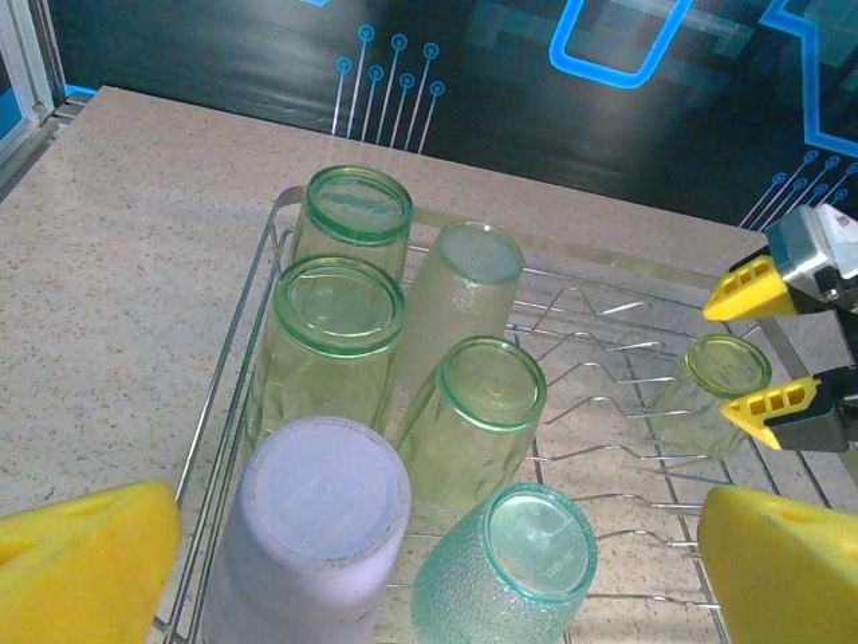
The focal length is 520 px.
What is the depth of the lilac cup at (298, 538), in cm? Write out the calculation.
Actual size ≈ 5.8 cm
Edges: (229, 516), (391, 568)
Size in pixels = sqrt((391 - 229)^2 + (568 - 516)^2) = 170 px
Depth = focal length * actual size / size in pixels = 520 * 5.8 / 170 = 17.7 cm
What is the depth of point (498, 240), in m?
0.335
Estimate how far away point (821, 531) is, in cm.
7.1
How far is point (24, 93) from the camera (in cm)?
55.2
